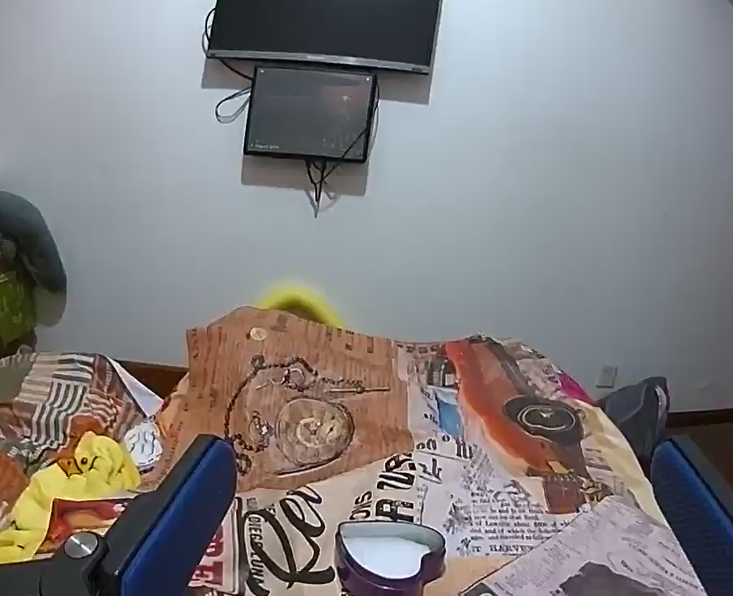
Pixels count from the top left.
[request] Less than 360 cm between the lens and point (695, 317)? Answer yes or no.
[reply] yes
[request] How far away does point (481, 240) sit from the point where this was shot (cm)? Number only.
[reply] 166.8
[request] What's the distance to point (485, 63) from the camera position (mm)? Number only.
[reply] 1517
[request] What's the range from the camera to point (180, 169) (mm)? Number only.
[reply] 1556
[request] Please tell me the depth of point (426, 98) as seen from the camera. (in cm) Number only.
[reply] 154.2
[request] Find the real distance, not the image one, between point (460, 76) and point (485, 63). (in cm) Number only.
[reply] 10.0
